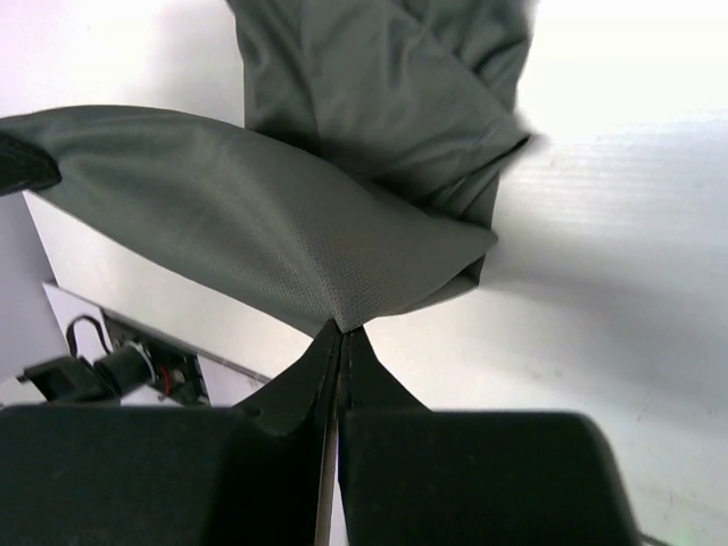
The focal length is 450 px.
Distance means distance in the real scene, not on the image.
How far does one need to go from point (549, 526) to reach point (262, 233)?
0.478 ft

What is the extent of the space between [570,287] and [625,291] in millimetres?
28

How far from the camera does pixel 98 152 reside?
0.669 ft

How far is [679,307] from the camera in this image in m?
0.229

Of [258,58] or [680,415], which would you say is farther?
[258,58]

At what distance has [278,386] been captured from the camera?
0.089 metres

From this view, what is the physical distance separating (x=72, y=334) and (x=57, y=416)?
86.0cm

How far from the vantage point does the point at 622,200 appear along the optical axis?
225mm

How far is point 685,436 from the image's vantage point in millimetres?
252

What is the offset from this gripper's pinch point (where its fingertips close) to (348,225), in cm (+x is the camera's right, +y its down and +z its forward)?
(0.1, -3.6, 1.5)

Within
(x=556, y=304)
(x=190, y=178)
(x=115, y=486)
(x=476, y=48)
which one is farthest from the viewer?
(x=556, y=304)

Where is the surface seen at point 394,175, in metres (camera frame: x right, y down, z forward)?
(0.019, -0.067, 0.285)

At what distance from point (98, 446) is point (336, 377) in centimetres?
6.7

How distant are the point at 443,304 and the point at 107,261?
19.17 inches

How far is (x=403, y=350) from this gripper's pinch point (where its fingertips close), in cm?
20.8

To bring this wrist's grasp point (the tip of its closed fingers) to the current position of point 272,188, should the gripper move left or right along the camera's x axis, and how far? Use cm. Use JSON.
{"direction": "left", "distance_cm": 2.8}

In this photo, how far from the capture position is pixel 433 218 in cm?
25.4

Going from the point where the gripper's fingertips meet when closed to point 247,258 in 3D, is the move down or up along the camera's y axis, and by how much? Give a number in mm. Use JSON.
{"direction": "up", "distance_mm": 24}

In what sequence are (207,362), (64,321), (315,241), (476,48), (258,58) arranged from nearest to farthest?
(315,241), (476,48), (258,58), (207,362), (64,321)

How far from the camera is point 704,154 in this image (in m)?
0.200

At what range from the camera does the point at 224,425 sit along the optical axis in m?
0.033

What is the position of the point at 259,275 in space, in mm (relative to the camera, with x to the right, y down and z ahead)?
(-38, -1, 161)

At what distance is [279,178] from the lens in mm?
172

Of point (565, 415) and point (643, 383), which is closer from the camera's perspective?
point (565, 415)

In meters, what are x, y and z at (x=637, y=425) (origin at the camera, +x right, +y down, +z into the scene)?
(0.165, 0.088, 0.266)

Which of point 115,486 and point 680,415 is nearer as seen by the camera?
point 115,486

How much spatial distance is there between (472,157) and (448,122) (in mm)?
24
